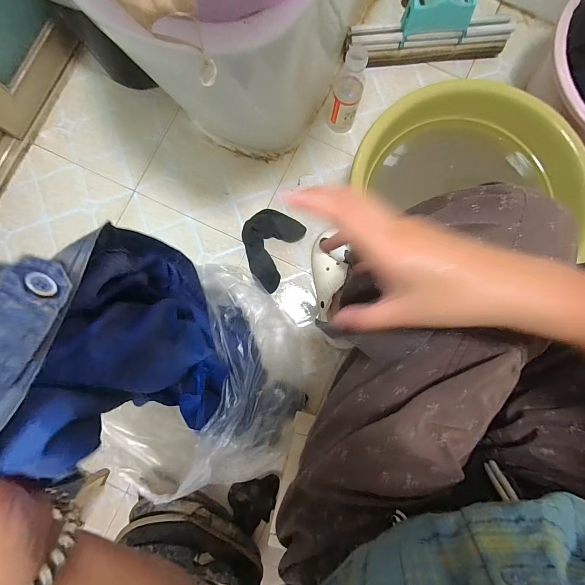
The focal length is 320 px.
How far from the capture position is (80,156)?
75.5cm

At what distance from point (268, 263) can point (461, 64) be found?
0.695 meters

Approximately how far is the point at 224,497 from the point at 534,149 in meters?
0.992

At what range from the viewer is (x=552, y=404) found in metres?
0.363

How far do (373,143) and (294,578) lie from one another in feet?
2.210

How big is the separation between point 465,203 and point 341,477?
27.7 cm

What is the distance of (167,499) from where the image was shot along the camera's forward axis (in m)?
0.506

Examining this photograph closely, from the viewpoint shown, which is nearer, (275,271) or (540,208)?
(540,208)

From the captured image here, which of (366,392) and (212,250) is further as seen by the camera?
(212,250)

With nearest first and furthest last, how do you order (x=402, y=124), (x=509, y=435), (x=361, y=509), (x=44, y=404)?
(x=44, y=404) → (x=361, y=509) → (x=509, y=435) → (x=402, y=124)

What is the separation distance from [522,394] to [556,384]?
0.124 feet

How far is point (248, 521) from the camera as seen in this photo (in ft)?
2.198

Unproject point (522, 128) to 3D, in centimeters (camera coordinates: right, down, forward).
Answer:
(47.5, -34.0, 67.0)

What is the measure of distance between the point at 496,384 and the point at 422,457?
93mm

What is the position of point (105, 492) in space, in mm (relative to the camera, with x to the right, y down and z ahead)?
(-394, 422, 682)

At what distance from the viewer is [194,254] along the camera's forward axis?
750 mm

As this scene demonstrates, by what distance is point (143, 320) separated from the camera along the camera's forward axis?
0.322 meters

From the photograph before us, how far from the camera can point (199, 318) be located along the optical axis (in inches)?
23.86

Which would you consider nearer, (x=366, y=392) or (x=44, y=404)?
(x=44, y=404)

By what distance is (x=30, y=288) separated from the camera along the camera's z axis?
17.4cm

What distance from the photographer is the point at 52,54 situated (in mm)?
728

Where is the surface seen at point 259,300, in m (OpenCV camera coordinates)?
(-0.069, 0.016, 0.687)

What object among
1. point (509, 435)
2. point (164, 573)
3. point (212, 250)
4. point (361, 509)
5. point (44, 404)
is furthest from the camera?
point (212, 250)
